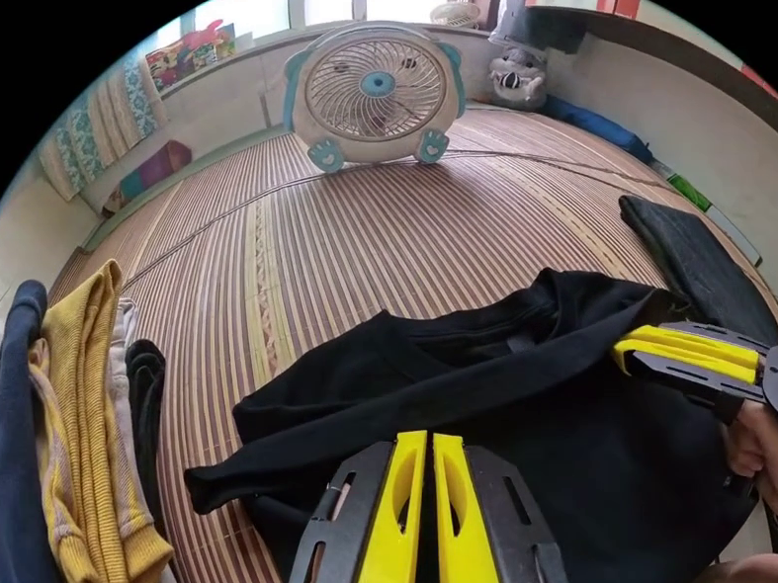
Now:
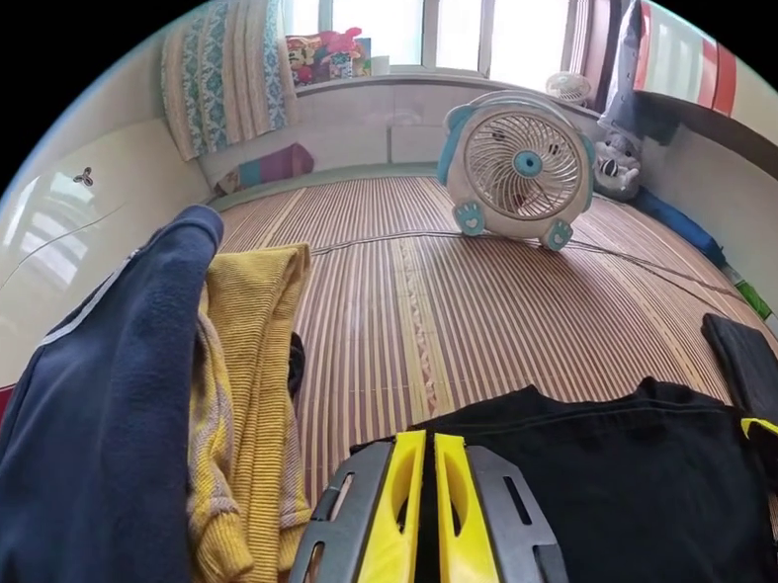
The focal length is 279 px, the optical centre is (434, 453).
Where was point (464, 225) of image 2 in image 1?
[322, 165]
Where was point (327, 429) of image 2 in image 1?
[183, 423]
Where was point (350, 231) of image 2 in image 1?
[214, 210]
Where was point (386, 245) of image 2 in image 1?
[242, 212]
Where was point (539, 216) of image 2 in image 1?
[405, 133]
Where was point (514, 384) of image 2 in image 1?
[366, 314]
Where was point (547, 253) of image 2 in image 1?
[423, 168]
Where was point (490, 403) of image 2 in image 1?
[331, 344]
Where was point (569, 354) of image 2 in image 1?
[438, 263]
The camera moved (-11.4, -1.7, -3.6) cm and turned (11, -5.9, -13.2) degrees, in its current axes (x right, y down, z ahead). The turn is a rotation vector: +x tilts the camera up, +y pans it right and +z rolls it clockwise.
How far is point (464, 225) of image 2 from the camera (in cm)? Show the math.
Same point in image 1: (322, 165)
Lens distortion: too large to triangulate
Depth ≈ 47.4 cm
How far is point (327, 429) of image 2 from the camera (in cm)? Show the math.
Same point in image 1: (183, 423)
Lens distortion: too large to triangulate
Depth ≈ 29.0 cm
